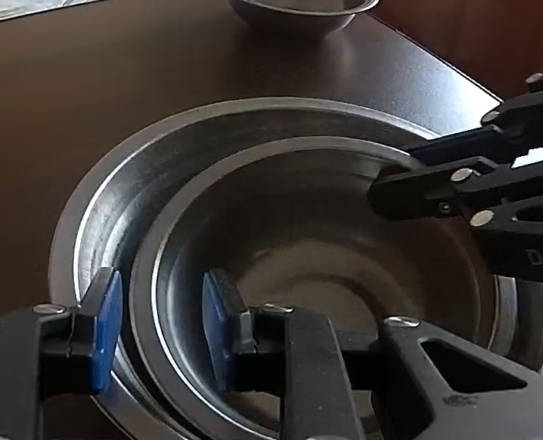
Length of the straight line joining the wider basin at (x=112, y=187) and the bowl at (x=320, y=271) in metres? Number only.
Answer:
0.083
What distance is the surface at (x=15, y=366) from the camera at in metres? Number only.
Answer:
0.078
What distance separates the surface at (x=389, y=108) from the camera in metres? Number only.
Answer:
0.360
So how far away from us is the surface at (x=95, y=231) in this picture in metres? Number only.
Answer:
0.172
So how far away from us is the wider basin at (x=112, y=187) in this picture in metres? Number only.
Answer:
0.181
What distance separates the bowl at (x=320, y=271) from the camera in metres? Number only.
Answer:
0.214
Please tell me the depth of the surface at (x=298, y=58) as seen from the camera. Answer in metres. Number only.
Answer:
0.397
